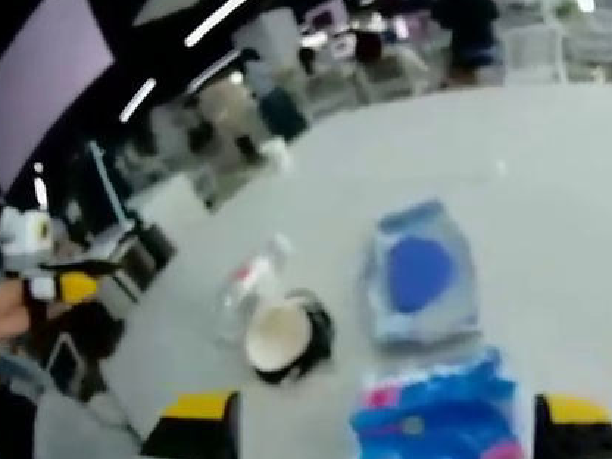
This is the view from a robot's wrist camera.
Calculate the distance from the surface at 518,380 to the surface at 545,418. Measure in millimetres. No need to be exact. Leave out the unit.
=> 173
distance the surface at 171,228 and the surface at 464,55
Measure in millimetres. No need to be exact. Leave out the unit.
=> 2629
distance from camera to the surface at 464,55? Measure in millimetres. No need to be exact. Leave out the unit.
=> 2064
